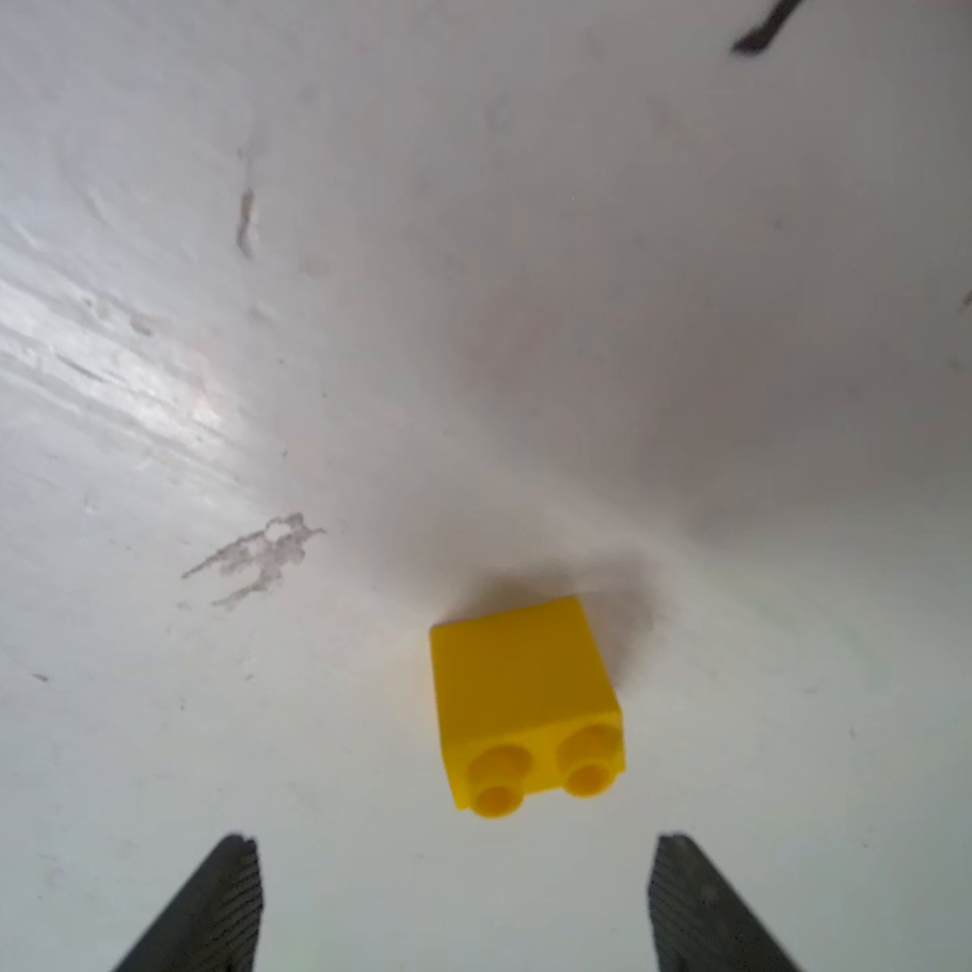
tool-frame move to the yellow brick ... Right by 0.013 meters, up by 0.003 meters and forward by 0.031 meters
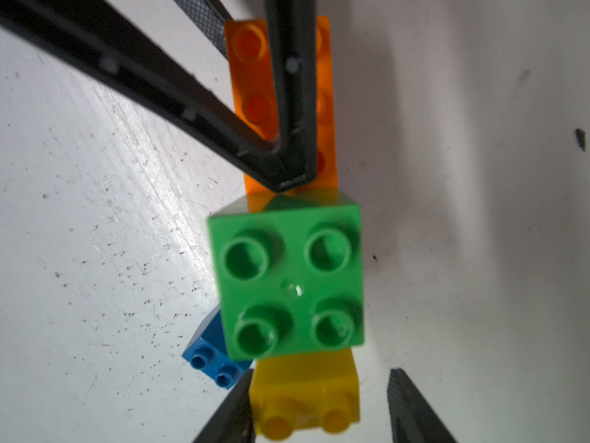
tool-frame move to the green square brick at (286, 251) ... Left by 0.009 meters, up by 0.054 meters and back by 0.006 meters
